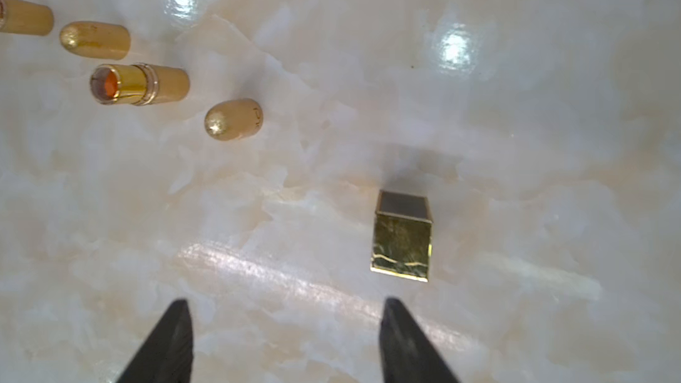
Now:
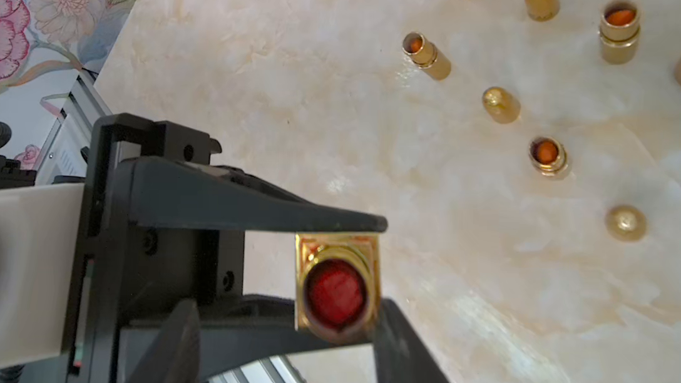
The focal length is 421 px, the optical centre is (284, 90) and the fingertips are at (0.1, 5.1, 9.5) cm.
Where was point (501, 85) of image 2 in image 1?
[89, 17]
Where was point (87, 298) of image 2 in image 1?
out of view
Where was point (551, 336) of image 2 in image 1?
[221, 264]
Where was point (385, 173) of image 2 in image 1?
[28, 171]
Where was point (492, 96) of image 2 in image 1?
[68, 35]
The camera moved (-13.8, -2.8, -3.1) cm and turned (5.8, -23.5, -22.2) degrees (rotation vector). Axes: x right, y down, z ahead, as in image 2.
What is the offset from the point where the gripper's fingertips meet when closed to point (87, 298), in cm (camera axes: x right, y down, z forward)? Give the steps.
Same point in image 1: out of view, so can't triangulate
Depth by eye ≈ 13.3 cm
Right of the camera ≈ -6.2 cm
Down from the camera ≈ 6.1 cm
From the fingertips = (right, down, depth) - fingertips = (-6.2, 6.1, 13.3) - (0.1, 5.1, 9.5) = (-6.3, 1.0, 3.8) cm
Would the fingertips close on that exact spot? no
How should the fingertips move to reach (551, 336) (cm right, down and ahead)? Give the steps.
Same point in image 1: (221, 264)
Lens distortion: small
With the camera's turn undone = (221, 264) rotated by (-5.8, 23.5, 22.2) degrees = (320, 309)
Parallax in x = 320 - 551 = -231 px
Pixels from centre = 320 - 284 = 36 px
Depth = (focal length · move right - pixels from centre · move ahead) / parallax = (421 · (-13.8) - 36 · (-3.1)) / (-231) = (-5809.8 - (-111.6)) / (-231) = -5698.2 / (-231) = 24.7 cm
Right of the camera ≈ 15.7 cm
Down from the camera ≈ 13.5 cm
From the fingertips = (right, down, depth) - fingertips = (15.7, 13.5, 24.7) - (0.1, 5.1, 9.5) = (15.6, 8.4, 15.2) cm
Would the fingertips close on that exact spot? no
